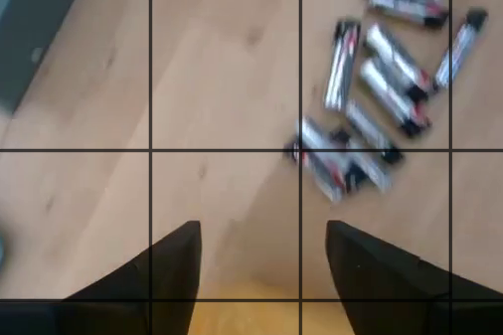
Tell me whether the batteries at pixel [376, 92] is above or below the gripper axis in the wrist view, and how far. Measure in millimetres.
I'd say 42 millimetres up.

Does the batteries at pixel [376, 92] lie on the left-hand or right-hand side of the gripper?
Should be right.

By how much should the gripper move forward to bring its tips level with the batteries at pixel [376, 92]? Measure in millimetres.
87 millimetres along the approach axis.

